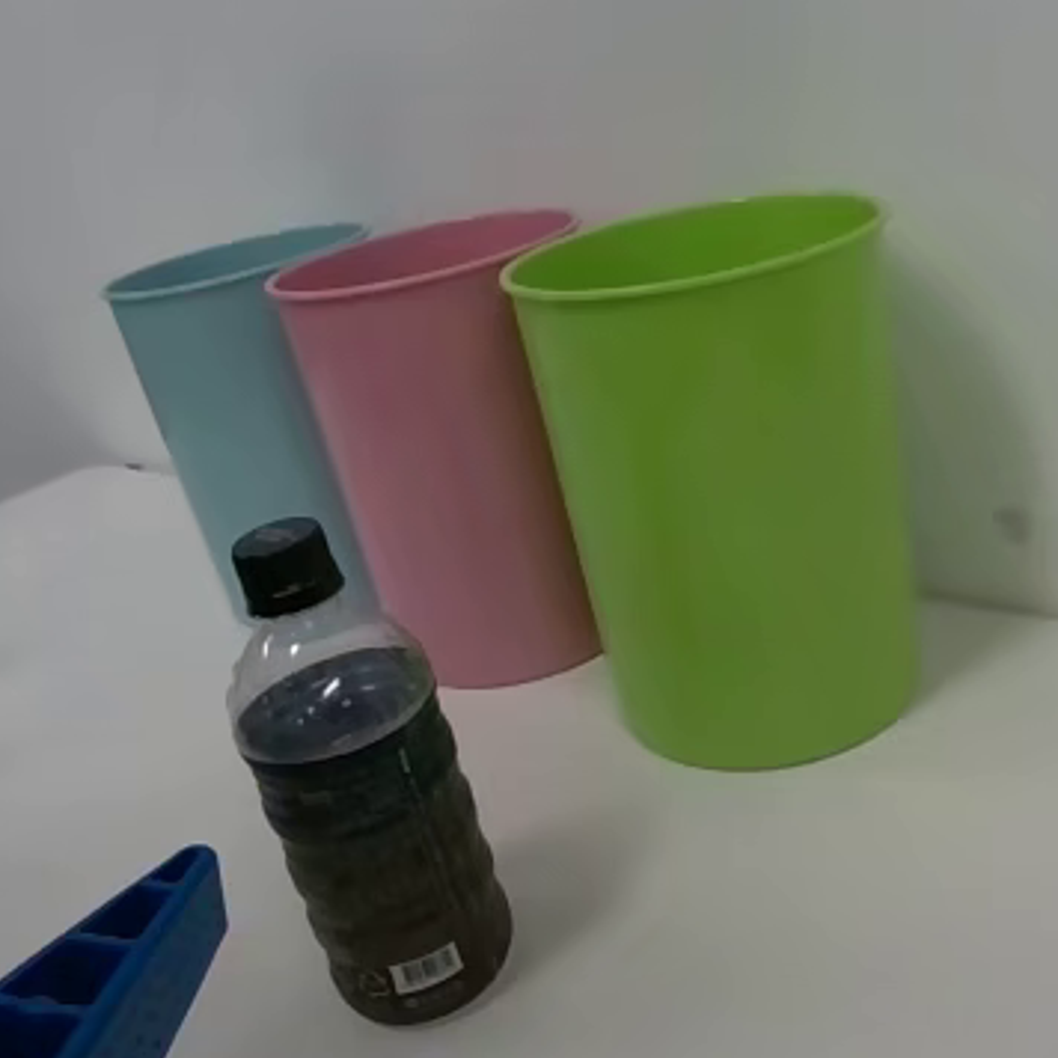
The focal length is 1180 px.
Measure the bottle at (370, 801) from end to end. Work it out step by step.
Actual span ≈ 18.7 cm
Edge pixels: (261, 527), (454, 1010)
Span in the image = √((454 − 261)² + (1010 − 527)²) = 520 px
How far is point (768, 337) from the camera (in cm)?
43.9
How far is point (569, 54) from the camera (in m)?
0.612
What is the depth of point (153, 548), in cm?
93.1
